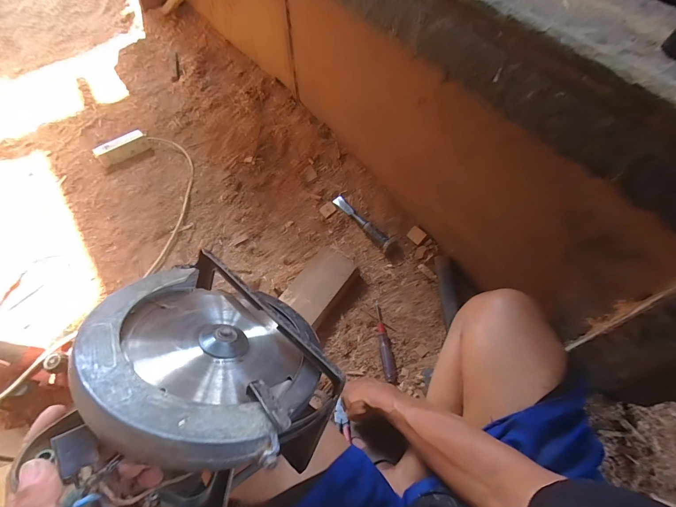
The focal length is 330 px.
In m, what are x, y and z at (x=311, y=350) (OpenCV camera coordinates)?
(-0.024, 0.088, 0.299)

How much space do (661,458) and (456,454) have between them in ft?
1.544

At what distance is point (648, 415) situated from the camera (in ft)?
1.915

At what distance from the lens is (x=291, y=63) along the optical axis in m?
1.038

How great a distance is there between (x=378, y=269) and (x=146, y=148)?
0.895 m

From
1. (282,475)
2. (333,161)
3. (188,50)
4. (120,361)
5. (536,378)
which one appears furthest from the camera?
(188,50)

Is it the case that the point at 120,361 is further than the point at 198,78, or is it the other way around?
the point at 198,78

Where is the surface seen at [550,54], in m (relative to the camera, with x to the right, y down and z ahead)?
(0.199, -0.187, 0.309)

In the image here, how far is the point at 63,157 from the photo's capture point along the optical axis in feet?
3.600

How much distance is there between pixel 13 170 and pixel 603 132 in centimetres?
149.1

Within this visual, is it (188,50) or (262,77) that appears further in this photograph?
(188,50)

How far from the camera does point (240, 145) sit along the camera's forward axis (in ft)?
3.650

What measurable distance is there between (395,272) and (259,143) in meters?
0.642

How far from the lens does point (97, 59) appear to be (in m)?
1.397

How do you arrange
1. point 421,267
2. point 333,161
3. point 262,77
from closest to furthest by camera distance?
point 421,267 → point 333,161 → point 262,77

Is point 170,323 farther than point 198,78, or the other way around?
point 198,78

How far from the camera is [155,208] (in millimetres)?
975

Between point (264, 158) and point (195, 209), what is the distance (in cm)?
27.7

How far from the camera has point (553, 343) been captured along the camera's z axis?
17.84 inches

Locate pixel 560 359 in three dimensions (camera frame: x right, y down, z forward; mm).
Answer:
(300, 144, 445)

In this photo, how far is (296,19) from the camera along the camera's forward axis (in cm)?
90.6

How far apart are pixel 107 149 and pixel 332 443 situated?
1.150 meters

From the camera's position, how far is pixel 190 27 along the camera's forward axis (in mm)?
1407
